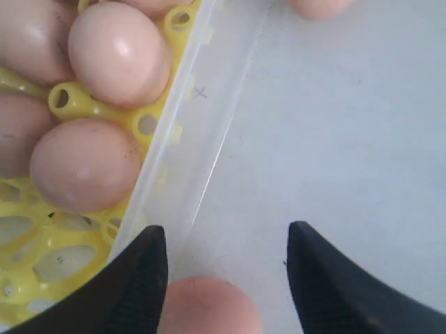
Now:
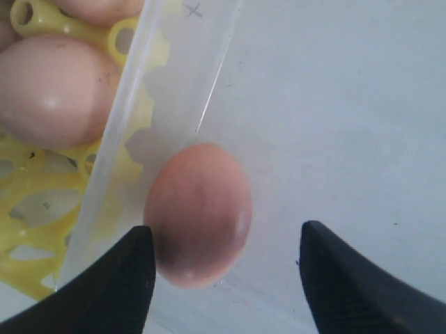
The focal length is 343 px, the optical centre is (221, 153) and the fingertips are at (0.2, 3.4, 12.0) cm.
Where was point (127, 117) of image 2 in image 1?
[149, 186]
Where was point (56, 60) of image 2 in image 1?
[91, 142]
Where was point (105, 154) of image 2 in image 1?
[131, 217]
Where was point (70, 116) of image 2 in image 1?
[100, 186]
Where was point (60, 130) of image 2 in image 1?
[89, 197]
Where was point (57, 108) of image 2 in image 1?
[89, 180]
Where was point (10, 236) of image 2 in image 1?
[33, 290]
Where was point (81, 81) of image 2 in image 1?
[110, 157]
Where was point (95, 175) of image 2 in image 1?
[121, 234]
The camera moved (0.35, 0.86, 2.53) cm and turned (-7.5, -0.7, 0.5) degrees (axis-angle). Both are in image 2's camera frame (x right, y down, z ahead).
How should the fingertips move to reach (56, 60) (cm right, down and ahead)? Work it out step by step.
Same point in image 1: (91, 142)
Lens distortion: small
Corrected for the turn = (91, 142) rotated by (7.5, 0.7, -0.5) degrees = (94, 98)
Disparity in x = 94 − 56 = 38 px
Pixels from centre = 94 − 221 = -127 px
Depth = (focal length × move right − pixels from centre × move ahead) ÷ disparity = (343 × 0.35 − (-127) × 2.53) ÷ 38 = (120.05 − (-321.31)) ÷ 38 = 441.36 ÷ 38 = 11.6 cm
Right of the camera = (x − centre x) × depth ÷ focal length = (56 − 221) × 11.6 ÷ 343 = -5.6 cm
Down from the camera = (y − centre y) × depth ÷ focal length = (60 − 153) × 11.6 ÷ 343 = -3.1 cm
From the fingertips = (right, down, depth) − fingertips = (-5.6, -3.1, 11.6) − (0.2, 3.4, 12.0) = (-5.8, -6.5, -0.4) cm
If I closed now, would that point be between the fingertips? no
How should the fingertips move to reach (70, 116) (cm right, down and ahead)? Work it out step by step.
Same point in image 1: (100, 186)
Lens distortion: small
Corrected for the turn = (100, 186) rotated by (7.5, 0.7, -0.5) degrees = (105, 142)
Disparity in x = 105 − 70 = 35 px
Pixels from centre = 105 − 221 = -116 px
Depth = (focal length × move right − pixels from centre × move ahead) ÷ disparity = (343 × 0.35 − (-116) × 2.53) ÷ 35 = (120.05 − (-293.48)) ÷ 35 = 413.53 ÷ 35 = 11.8 cm
Right of the camera = (x − centre x) × depth ÷ focal length = (70 − 221) × 11.8 ÷ 343 = -5.2 cm
Down from the camera = (y − centre y) × depth ÷ focal length = (116 − 153) × 11.8 ÷ 343 = -1.3 cm
From the fingertips = (right, down, depth) − fingertips = (-5.2, -1.3, 11.8) − (0.2, 3.4, 12.0) = (-5.4, -4.7, -0.2) cm
If I closed now, would that point be between the fingertips? no
